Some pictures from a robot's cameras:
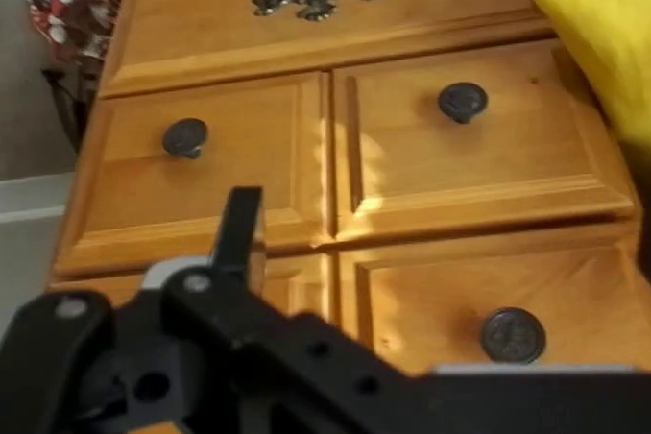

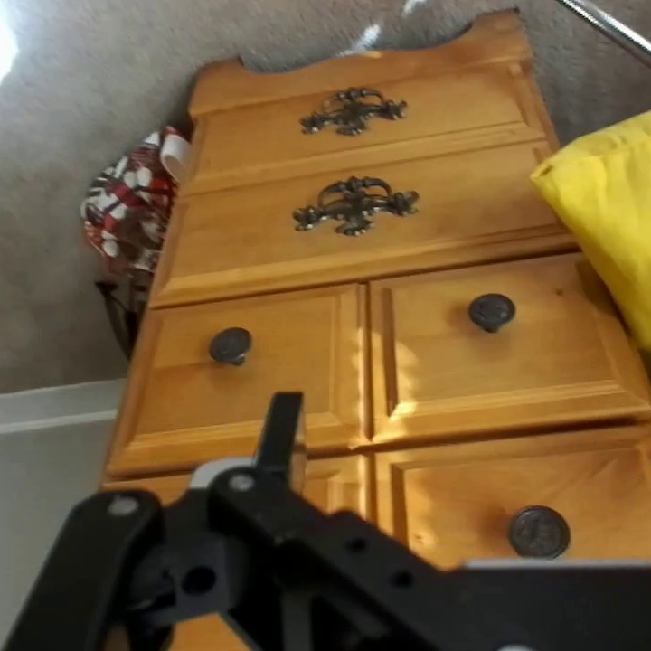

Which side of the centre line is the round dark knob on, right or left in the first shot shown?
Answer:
right
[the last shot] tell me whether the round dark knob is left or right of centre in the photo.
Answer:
right
